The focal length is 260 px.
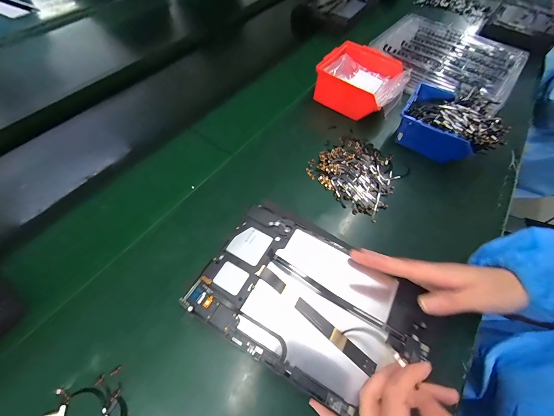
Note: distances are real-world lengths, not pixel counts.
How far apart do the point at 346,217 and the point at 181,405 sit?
288 mm

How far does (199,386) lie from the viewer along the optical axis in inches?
10.28

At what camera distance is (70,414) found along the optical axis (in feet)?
0.779

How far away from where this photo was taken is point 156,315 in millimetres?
293

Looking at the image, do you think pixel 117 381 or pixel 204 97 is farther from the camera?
pixel 204 97

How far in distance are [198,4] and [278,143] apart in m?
0.886

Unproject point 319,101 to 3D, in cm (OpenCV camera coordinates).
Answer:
(8.2, -20.3, 48.7)

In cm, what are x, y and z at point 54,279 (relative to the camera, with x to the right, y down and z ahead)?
(-26.9, 8.7, 31.1)

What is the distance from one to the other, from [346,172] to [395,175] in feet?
0.268

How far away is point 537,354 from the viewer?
9.26 inches

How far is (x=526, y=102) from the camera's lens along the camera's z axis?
576mm

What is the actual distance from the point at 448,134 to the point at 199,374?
0.449m

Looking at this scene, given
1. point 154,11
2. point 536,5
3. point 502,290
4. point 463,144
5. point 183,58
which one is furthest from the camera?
point 183,58

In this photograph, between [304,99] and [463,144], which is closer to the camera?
[463,144]

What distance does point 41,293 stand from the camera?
29.6cm

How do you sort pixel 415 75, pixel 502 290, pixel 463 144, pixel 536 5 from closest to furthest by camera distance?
1. pixel 502 290
2. pixel 463 144
3. pixel 415 75
4. pixel 536 5

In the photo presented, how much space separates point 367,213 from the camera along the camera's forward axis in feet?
1.218

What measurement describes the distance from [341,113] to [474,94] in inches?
8.41

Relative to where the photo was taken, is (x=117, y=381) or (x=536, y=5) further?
(x=536, y=5)

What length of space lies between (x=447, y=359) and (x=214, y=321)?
1.030 ft

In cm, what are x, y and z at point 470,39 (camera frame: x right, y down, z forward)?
(40.5, -35.2, 53.3)

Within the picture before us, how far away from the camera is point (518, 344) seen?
256mm

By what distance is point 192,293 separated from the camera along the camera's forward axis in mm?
276
